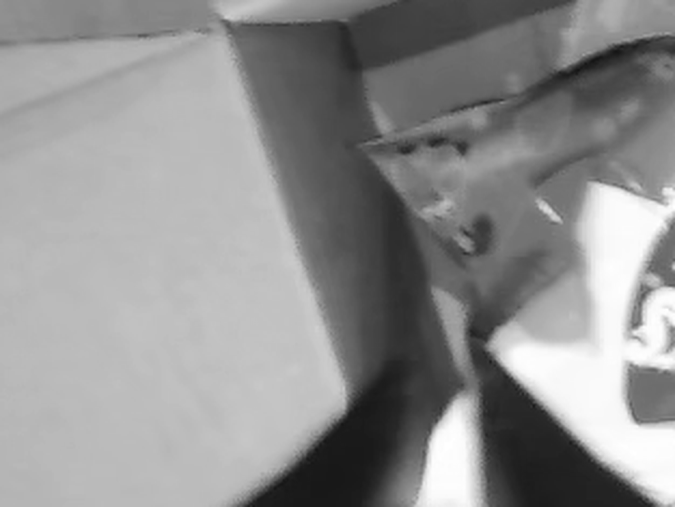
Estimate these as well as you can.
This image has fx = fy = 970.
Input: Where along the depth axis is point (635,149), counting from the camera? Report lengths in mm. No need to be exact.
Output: 168 mm
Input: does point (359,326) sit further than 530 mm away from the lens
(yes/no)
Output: no
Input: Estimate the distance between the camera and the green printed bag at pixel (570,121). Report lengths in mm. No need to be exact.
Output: 204 mm
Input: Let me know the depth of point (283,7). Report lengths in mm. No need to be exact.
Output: 196 mm
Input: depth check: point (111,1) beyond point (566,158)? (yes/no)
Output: yes
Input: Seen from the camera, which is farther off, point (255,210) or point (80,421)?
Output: point (80,421)
